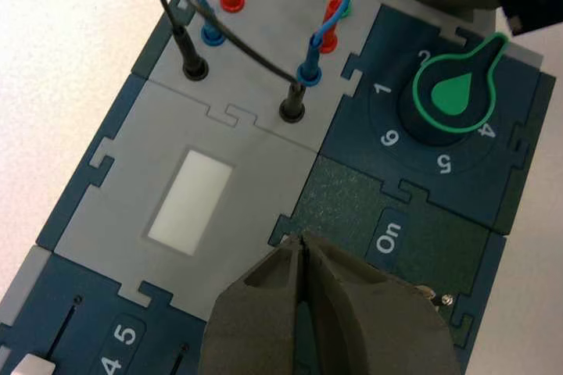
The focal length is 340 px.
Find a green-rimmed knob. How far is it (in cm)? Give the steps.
Location: (448, 97)
Edges: (444, 55), (473, 130)
Apparent size = √((473 - 444)² + (130 - 55)²) = 80 px
Physical size ≈ 4.1 cm
Depth = focal length · physical size / apparent size = 340 · 4.1 / 80 = 17.4 cm
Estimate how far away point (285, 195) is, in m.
0.174
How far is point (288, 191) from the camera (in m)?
0.175
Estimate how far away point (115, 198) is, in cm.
16.9
